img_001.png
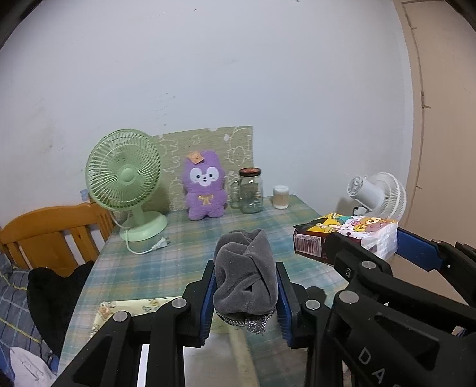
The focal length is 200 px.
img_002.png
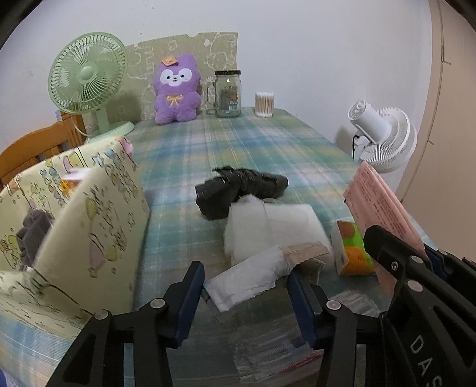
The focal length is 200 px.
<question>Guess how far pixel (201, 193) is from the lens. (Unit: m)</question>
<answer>0.184 m</answer>
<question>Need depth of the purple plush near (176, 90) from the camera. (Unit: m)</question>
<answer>0.480 m</answer>
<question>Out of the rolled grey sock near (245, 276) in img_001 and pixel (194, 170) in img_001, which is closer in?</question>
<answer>The rolled grey sock near (245, 276) in img_001</answer>
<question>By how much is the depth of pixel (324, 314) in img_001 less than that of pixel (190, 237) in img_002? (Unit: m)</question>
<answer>0.130 m</answer>
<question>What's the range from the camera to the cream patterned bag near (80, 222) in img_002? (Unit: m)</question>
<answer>0.080 m</answer>
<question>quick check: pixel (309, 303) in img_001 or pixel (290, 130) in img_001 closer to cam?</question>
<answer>Pixel (309, 303) in img_001</answer>
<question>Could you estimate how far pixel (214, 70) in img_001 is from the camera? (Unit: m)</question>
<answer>0.585 m</answer>
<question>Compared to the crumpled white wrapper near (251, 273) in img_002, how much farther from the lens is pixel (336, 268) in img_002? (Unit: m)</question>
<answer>0.052 m</answer>
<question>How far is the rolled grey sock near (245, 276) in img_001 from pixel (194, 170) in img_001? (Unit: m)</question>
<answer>0.572 m</answer>
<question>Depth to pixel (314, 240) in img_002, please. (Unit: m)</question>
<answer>0.158 m</answer>
